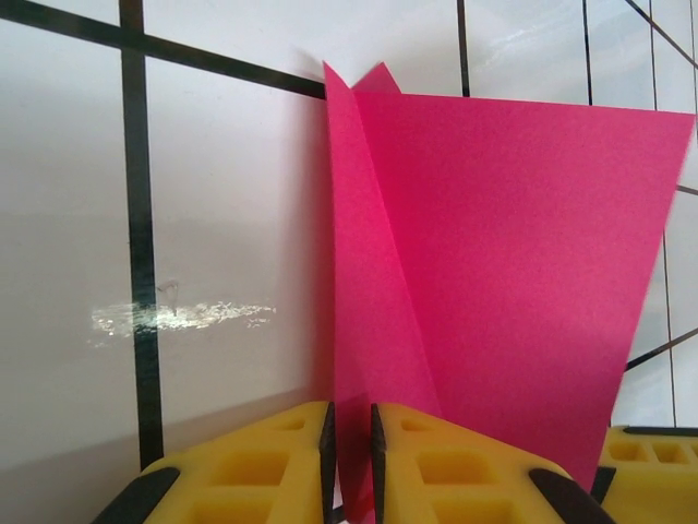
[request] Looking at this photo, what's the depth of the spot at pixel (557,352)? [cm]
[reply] roughly 11.7 cm
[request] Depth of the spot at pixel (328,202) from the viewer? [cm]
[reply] roughly 10.2 cm
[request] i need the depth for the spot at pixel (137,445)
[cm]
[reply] roughly 7.4 cm
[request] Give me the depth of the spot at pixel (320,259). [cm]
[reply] roughly 10.0 cm
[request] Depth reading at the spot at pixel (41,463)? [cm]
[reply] roughly 6.6 cm
